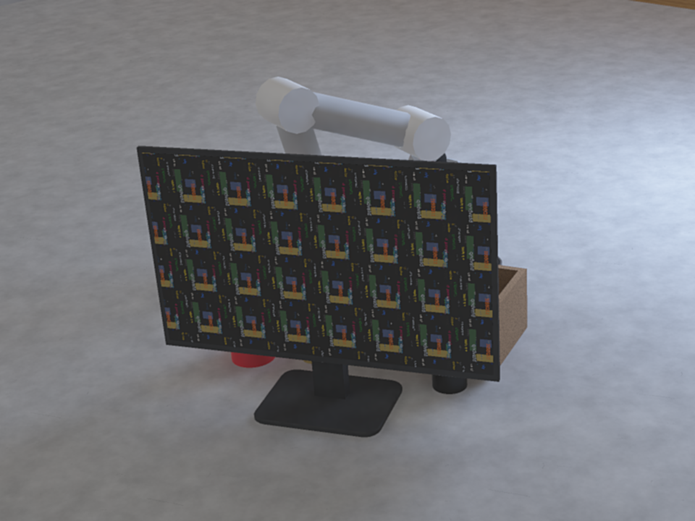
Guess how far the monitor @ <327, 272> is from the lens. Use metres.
The camera is 1.9 m from the monitor @ <327, 272>.
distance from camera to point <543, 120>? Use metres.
Approximately 3.3 m.
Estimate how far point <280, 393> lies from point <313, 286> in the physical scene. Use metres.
0.2 m or so.
